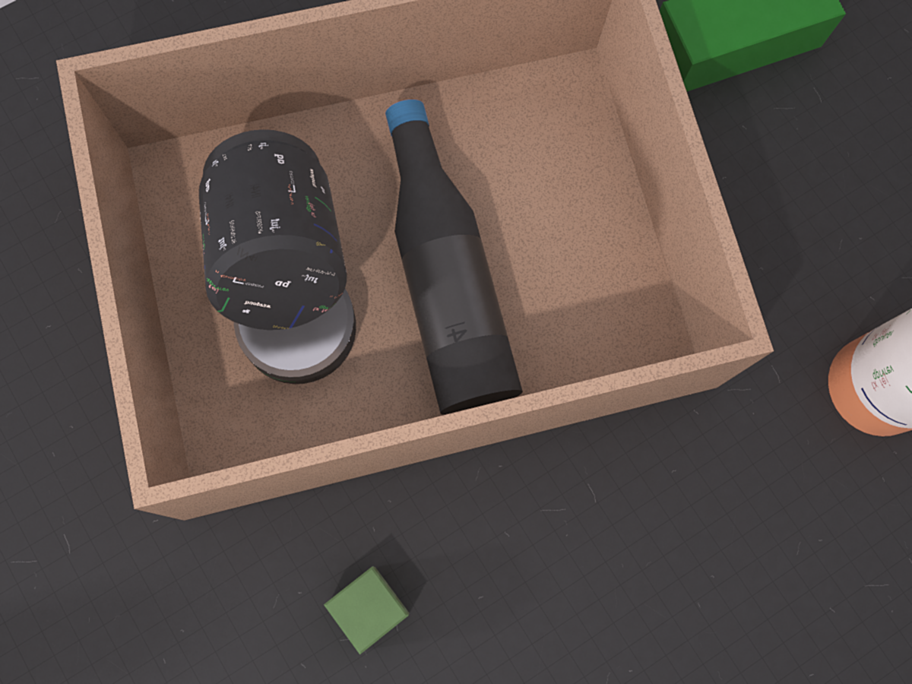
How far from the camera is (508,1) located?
0.68 m

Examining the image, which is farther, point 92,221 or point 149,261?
point 149,261

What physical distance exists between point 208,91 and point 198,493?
0.982 feet

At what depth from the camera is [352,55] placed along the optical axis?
696 mm

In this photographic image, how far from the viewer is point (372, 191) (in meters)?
0.74

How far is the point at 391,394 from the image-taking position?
70.5cm

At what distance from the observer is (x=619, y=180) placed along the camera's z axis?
29.54 inches

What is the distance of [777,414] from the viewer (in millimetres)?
713

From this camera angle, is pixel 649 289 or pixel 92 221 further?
pixel 649 289

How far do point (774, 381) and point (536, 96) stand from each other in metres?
0.29

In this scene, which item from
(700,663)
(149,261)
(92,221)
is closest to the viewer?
(92,221)

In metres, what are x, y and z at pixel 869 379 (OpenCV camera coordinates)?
(0.282, 0.026, 0.656)

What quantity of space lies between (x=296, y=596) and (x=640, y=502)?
253 millimetres

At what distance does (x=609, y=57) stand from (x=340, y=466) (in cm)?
38.4

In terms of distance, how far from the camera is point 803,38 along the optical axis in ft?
2.48

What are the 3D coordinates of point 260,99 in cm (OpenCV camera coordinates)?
(-14.7, -18.2, 72.4)

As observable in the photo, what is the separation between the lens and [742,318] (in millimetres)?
611

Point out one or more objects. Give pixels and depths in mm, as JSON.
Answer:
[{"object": "bottle", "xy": [448, 274], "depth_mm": 665}, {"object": "jar", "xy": [269, 232], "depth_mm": 586}]
